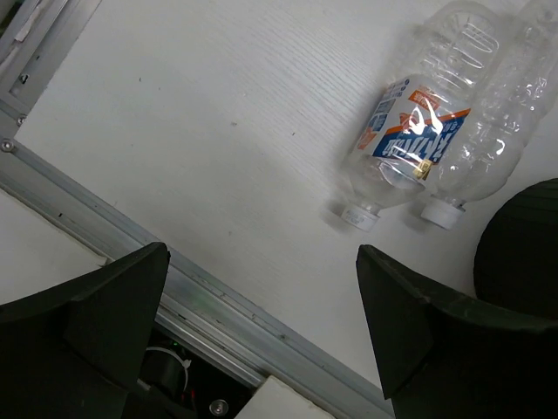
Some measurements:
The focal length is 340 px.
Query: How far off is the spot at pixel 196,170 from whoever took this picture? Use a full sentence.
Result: In camera coordinates, the spot at pixel 196,170 has a depth of 0.329 m.
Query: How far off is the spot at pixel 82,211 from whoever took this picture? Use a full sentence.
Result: In camera coordinates, the spot at pixel 82,211 has a depth of 0.343 m.
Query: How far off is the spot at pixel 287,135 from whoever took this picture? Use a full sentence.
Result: In camera coordinates, the spot at pixel 287,135 has a depth of 0.327 m.
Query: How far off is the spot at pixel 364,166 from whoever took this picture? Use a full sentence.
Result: In camera coordinates, the spot at pixel 364,166 has a depth of 0.288 m.
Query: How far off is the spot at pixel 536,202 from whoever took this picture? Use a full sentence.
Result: In camera coordinates, the spot at pixel 536,202 has a depth of 0.316 m.
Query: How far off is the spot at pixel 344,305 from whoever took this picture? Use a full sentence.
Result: In camera coordinates, the spot at pixel 344,305 has a depth of 0.362 m.
